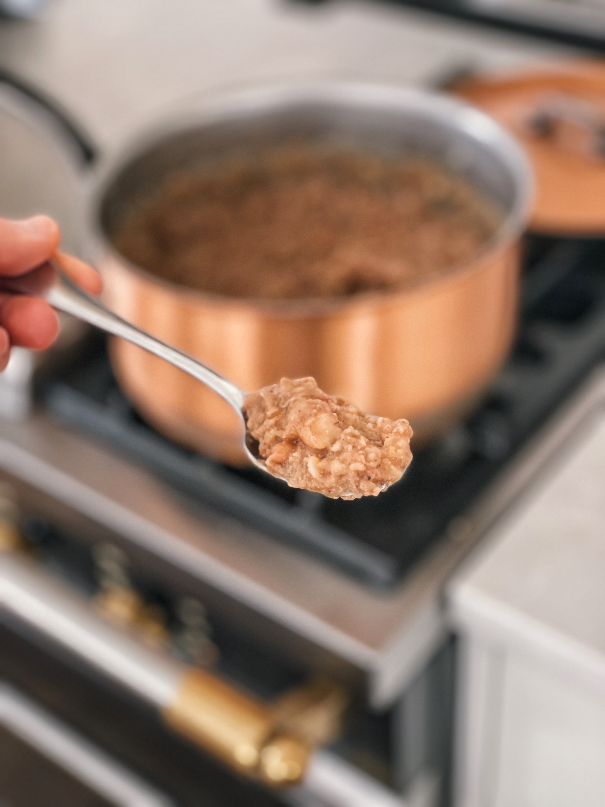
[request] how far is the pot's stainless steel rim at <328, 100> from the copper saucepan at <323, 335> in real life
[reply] 18.0 cm
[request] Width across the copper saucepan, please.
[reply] 17.6 cm
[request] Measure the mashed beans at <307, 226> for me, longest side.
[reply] 18.1 cm
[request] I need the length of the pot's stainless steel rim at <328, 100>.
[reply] 20.0 cm
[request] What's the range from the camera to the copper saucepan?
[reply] 52.0 cm
